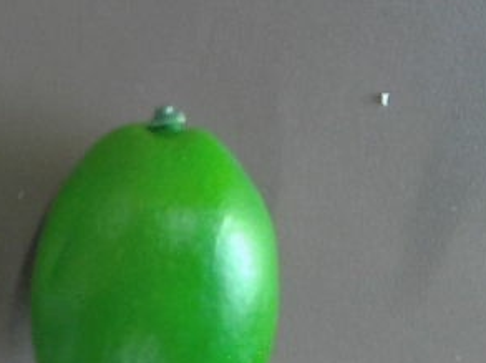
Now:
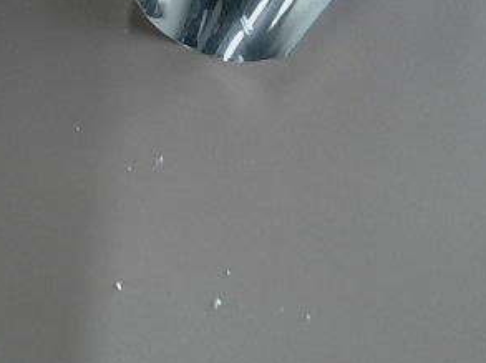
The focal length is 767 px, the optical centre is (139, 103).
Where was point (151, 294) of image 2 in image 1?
[429, 130]
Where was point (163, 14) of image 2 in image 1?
out of view
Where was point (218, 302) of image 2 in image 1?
out of view
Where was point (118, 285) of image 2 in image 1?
[380, 103]
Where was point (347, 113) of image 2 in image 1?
out of view
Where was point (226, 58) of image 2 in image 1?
out of view
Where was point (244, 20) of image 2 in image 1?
out of view
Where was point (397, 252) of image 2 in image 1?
out of view
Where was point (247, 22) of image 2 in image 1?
out of view
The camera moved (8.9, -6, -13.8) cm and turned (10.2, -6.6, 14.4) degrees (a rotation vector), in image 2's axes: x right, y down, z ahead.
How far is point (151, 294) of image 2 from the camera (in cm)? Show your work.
In image 1: (429, 130)
Lens distortion: small
Corrected for the turn = (429, 130) rotated by (-10.2, 6.6, -14.4) degrees = (554, 182)
Parallax in x = 554 - 151 = 403 px
Pixels from centre = 554 - 139 = 415 px
Depth = (focal length × move right - pixels from centre × move ahead) / parallax = (767 × 8.9 - 415 × (-13.8)) / 403 = (6826.3 - (-5727)) / 403 = 12553.3 / 403 = 31.1 cm
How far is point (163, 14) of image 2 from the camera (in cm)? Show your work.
In image 1: out of view, so can't triangulate
Estimated depth ≈ 29.5 cm
